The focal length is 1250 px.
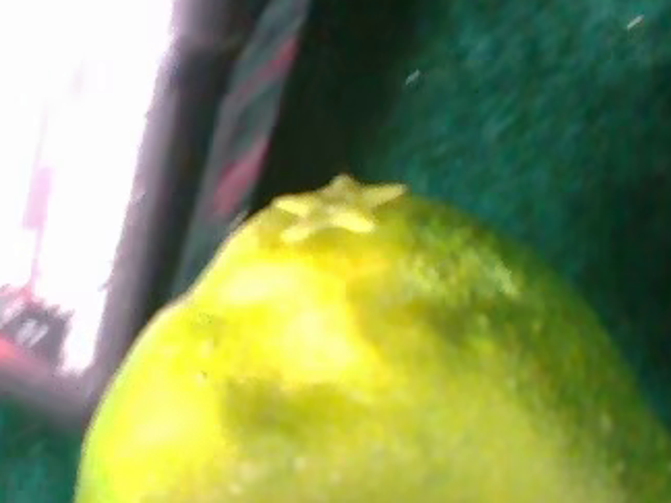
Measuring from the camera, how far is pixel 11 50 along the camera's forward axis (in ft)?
0.515

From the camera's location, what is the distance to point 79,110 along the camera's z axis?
15.7 centimetres

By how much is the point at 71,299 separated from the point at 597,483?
0.097 metres

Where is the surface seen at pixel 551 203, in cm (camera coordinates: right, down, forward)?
(3.3, -0.7, 19.4)

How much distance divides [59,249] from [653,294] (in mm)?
91

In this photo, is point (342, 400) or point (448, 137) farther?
point (448, 137)

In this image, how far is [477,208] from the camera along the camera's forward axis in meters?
0.197

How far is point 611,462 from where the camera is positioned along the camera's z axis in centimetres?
9.4

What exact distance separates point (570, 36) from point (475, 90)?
0.053ft

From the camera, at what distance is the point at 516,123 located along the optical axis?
189mm

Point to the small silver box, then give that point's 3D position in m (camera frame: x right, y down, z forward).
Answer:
(67, 106), at (-0.033, -0.018, 0.158)

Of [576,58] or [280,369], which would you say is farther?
[576,58]

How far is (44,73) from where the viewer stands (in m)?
0.157

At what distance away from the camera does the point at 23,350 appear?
0.583 feet

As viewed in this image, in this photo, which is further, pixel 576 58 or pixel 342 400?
pixel 576 58

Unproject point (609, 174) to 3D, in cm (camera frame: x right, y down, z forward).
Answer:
(4.1, -1.2, 18.9)

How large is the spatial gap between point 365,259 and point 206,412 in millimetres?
18

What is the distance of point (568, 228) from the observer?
19.4 centimetres
